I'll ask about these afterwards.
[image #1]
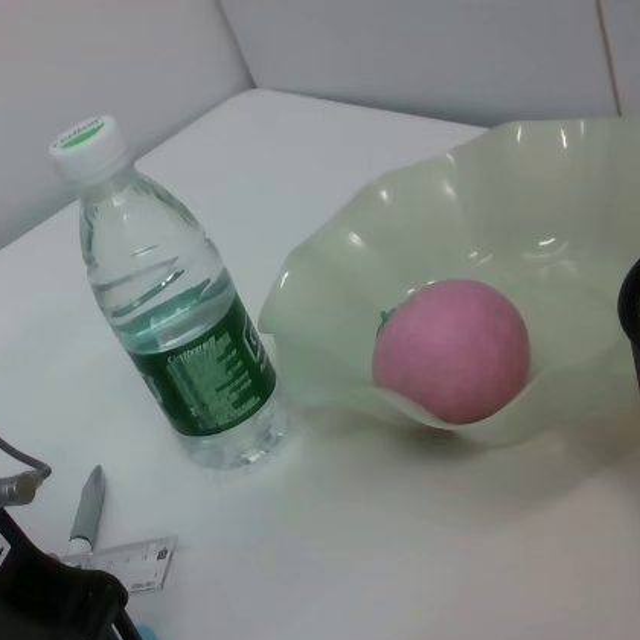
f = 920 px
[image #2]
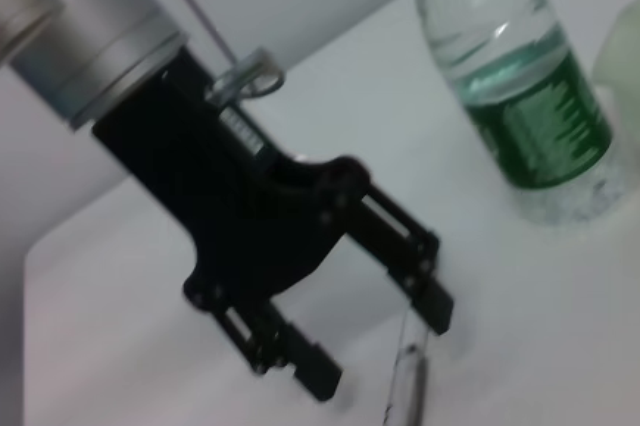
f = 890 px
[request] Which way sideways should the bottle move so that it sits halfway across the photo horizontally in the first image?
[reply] Right
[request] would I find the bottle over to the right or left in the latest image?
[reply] Right
